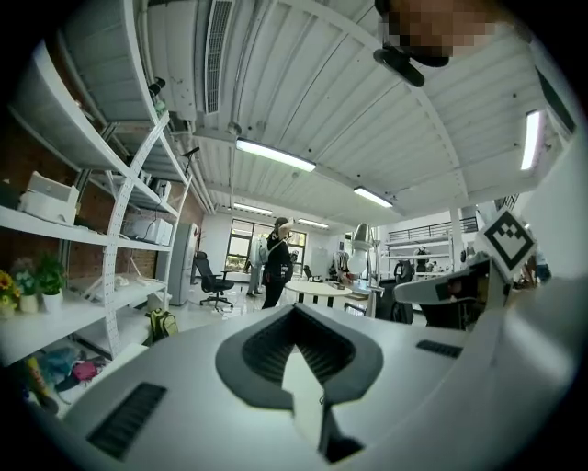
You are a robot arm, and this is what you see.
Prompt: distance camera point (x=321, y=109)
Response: I'd say 1.356 m.

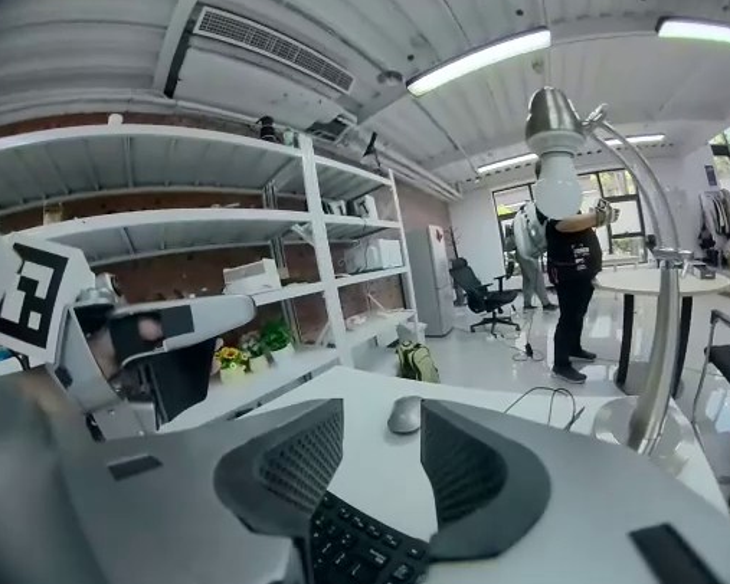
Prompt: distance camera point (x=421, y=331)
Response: I'd say 2.124 m.

